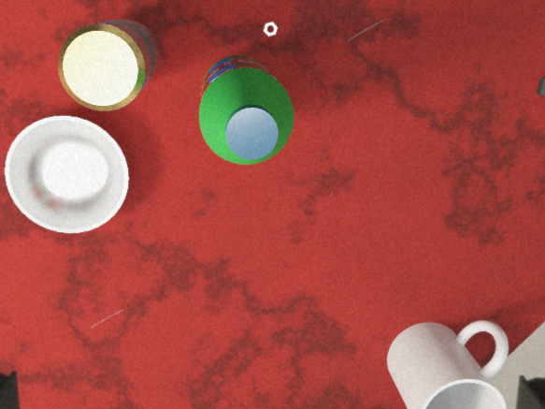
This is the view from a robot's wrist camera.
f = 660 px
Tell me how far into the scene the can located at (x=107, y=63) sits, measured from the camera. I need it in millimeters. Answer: 404
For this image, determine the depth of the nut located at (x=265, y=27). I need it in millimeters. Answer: 531
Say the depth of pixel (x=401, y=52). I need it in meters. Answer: 0.552
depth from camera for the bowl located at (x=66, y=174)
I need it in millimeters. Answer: 552
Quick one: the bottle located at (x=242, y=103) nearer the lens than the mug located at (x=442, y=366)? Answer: yep
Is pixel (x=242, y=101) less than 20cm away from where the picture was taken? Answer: nope
